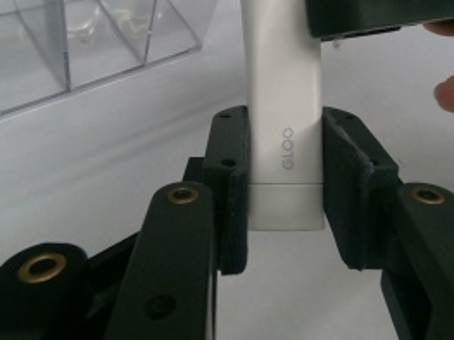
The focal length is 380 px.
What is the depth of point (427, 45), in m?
0.328
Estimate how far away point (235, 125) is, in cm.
9.1
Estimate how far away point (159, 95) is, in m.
0.204
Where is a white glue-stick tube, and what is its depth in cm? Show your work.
Position in the image: (280, 45)
Opposite edges: (251, 80), (320, 77)
Apparent span = √((320 - 251)² + (80 - 77)²) = 69 px
Actual span ≈ 1.7 cm
Distance = focal length × actual span / apparent span = 380 × 1.7 / 69 = 9.4 cm
